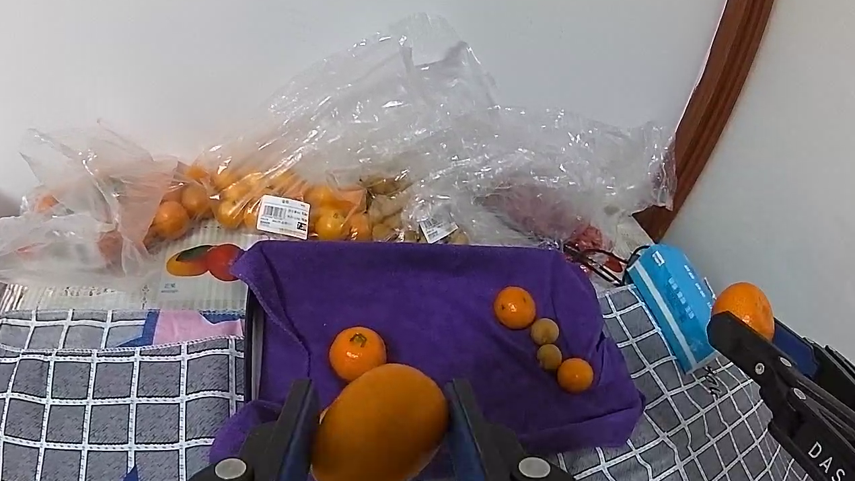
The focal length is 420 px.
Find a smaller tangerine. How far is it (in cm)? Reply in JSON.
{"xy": [514, 307], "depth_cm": 37.2}
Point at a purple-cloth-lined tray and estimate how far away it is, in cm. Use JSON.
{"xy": [441, 289], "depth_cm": 40.2}
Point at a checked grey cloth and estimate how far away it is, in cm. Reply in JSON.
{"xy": [103, 389], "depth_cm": 27.0}
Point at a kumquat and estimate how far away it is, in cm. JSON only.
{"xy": [575, 373], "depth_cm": 33.2}
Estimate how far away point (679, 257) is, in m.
0.422
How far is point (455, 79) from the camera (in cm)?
40.8
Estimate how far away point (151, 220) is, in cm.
32.6
